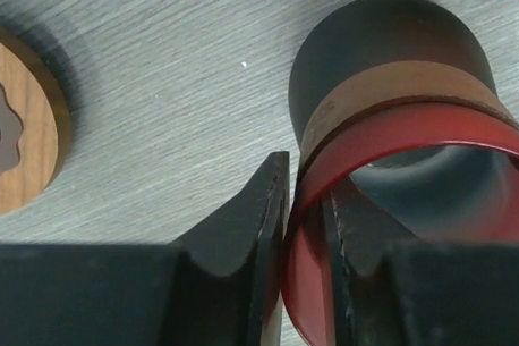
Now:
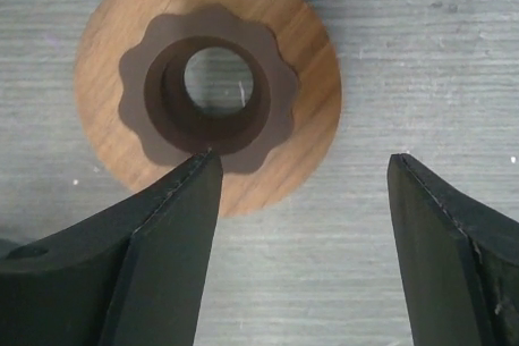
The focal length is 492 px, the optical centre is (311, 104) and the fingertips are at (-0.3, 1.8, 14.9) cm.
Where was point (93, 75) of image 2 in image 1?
out of view
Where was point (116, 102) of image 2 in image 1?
out of view
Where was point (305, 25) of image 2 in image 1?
out of view
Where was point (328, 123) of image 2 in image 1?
[41, 104]
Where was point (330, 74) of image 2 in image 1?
[15, 67]
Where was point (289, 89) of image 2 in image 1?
out of view
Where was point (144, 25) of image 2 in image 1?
out of view
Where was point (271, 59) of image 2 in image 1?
out of view
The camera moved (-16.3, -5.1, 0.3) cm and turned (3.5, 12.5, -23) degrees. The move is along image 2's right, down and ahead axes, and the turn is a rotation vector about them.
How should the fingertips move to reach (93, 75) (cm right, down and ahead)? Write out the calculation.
Match in image 1: out of view, so can't triangulate
Depth by eye ≈ 17.8 cm
Right of the camera = (x − centre x) × depth / focal length = (93 − 311) × 17.8 / 492 = -7.9 cm
Down from the camera = (y − centre y) × depth / focal length = (75 − 104) × 17.8 / 492 = -1.0 cm
From the fingertips = (right, down, depth) − fingertips = (-7.9, -1.0, 17.8) − (-0.3, 1.8, 14.9) = (-7.6, -2.8, 2.9) cm
Is that point where the fingertips would close? no
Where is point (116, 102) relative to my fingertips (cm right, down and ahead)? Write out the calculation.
Match in image 1: out of view, so can't triangulate
Depth by eye ≈ 18.1 cm
Right of the camera = (x − centre x) × depth / focal length = (116 − 311) × 18.1 / 492 = -7.2 cm
Down from the camera = (y − centre y) × depth / focal length = (102 − 104) × 18.1 / 492 = -0.1 cm
From the fingertips = (right, down, depth) − fingertips = (-7.2, -0.1, 18.1) − (-0.3, 1.8, 14.9) = (-6.9, -1.9, 3.2) cm
Is that point where the fingertips would close? no
